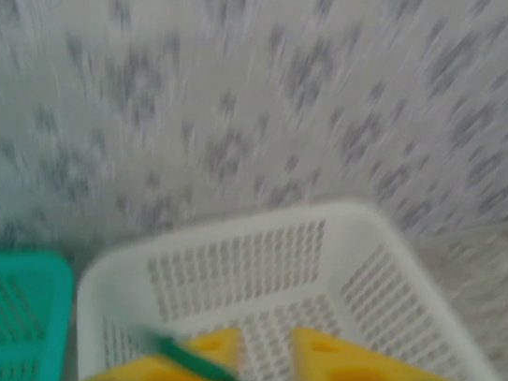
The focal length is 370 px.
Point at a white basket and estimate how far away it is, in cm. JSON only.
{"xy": [328, 268], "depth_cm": 37.8}
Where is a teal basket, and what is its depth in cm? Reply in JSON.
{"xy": [13, 296], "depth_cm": 29.4}
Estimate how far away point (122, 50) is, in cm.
20.7
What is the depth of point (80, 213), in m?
0.296
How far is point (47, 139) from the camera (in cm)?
23.8
